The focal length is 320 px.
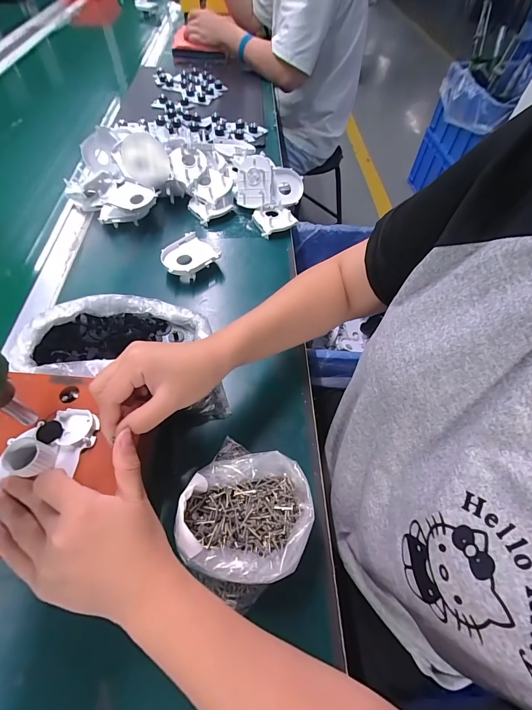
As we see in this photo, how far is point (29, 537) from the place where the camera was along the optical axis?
0.723 ft

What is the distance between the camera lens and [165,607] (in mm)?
201

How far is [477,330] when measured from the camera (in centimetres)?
21.2

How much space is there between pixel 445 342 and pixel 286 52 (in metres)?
0.964

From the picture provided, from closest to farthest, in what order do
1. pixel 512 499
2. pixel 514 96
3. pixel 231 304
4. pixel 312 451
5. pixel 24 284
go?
1. pixel 512 499
2. pixel 312 451
3. pixel 231 304
4. pixel 24 284
5. pixel 514 96

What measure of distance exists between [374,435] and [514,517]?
4.81 inches

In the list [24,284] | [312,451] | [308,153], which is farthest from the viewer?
[308,153]

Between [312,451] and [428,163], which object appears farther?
[428,163]

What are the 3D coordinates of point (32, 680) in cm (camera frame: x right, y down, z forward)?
(-18.2, 25.3, 24.8)

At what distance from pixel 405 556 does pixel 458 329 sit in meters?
0.172

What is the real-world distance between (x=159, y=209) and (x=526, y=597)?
0.646 metres

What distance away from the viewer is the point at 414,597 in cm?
23.2

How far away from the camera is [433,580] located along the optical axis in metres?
0.207

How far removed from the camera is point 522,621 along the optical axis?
16.4cm

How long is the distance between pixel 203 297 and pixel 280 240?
0.173 meters

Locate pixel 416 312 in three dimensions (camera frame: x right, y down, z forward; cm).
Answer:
(12.1, -3.4, 25.5)

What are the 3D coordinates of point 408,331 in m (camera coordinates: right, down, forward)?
(0.115, -0.019, 0.258)

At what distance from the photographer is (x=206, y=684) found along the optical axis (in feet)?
0.619

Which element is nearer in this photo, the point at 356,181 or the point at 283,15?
the point at 283,15

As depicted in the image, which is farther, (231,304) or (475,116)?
(475,116)

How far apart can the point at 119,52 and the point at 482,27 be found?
4.706 ft

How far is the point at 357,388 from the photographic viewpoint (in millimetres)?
310

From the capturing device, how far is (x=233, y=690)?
186 mm
